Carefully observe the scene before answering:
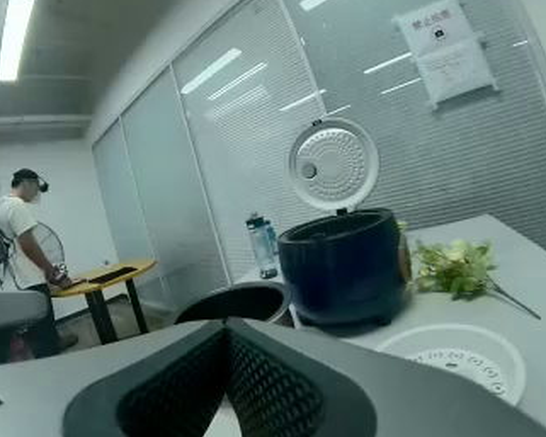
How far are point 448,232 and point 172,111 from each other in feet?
6.768

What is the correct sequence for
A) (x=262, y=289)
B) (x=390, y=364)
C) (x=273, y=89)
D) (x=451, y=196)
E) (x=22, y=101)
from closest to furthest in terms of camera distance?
(x=390, y=364)
(x=262, y=289)
(x=451, y=196)
(x=273, y=89)
(x=22, y=101)

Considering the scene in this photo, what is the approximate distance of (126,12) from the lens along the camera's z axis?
194.0 cm

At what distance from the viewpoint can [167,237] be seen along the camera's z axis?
236.8 cm

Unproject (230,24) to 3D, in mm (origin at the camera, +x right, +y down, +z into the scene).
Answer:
(-248, -1336, 1464)

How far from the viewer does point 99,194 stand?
3024 mm

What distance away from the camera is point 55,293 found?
4.583ft

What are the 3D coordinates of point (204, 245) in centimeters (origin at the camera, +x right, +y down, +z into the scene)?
(-56.6, 23.6, 210.1)

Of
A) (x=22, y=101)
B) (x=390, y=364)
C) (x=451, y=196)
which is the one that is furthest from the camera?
(x=22, y=101)

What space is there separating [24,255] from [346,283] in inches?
72.70

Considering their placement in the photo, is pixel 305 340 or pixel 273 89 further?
pixel 273 89

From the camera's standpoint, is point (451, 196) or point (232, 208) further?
point (232, 208)

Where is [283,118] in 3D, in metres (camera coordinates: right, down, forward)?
(0.073, -0.596, 1.469)

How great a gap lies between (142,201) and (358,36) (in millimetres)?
2412

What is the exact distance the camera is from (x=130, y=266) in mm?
1903

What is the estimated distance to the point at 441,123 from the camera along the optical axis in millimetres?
1077

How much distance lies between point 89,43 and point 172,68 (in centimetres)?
170.0

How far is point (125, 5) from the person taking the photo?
6.198 ft

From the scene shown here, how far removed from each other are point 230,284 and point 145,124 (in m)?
1.710

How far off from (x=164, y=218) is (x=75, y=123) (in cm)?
211.0

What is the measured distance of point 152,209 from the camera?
94.68 inches

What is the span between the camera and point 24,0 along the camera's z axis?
90.9 cm

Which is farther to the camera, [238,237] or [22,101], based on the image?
[22,101]
